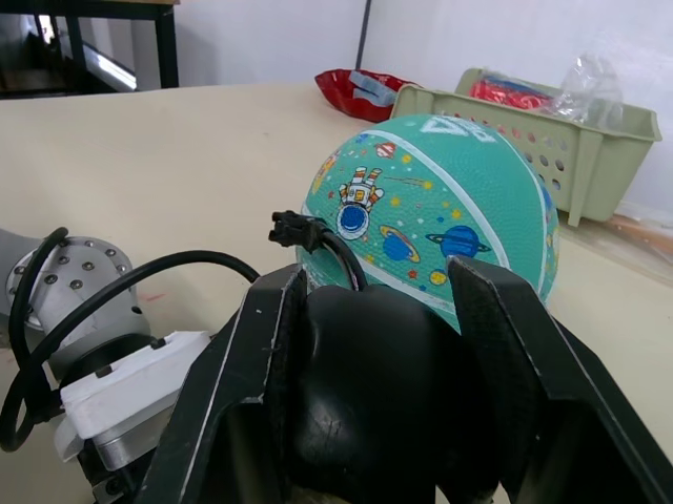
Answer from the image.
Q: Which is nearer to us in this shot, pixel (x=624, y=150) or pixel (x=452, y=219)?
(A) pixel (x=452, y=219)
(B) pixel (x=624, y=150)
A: (A)
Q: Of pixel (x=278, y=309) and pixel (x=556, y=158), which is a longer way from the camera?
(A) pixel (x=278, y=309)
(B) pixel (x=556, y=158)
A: (B)
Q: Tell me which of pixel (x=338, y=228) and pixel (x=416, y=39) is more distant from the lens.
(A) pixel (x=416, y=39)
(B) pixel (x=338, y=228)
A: (A)
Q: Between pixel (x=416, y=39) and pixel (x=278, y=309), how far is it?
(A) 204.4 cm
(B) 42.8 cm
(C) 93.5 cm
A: (C)
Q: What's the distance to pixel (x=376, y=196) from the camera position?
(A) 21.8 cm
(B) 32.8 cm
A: (A)
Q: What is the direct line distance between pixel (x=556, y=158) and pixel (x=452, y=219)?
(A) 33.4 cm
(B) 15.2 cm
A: (A)
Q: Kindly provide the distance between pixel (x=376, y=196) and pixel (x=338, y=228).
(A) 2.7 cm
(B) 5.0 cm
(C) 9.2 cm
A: (A)
